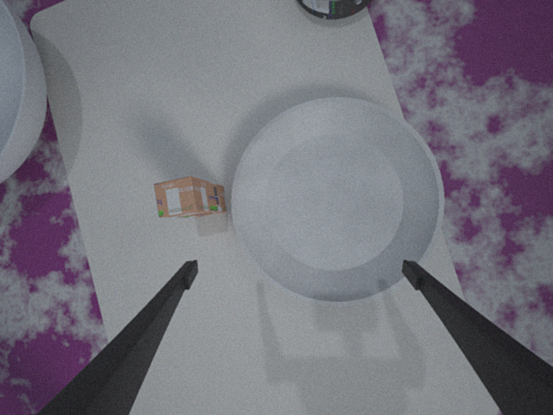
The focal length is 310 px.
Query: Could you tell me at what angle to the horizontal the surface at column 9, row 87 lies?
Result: About 0°
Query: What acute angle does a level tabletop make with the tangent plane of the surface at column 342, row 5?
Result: About 90°
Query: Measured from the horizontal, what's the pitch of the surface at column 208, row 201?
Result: About 90°
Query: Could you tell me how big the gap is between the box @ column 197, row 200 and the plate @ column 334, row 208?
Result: About 10 mm
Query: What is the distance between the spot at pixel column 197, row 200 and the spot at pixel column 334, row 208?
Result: About 125 mm
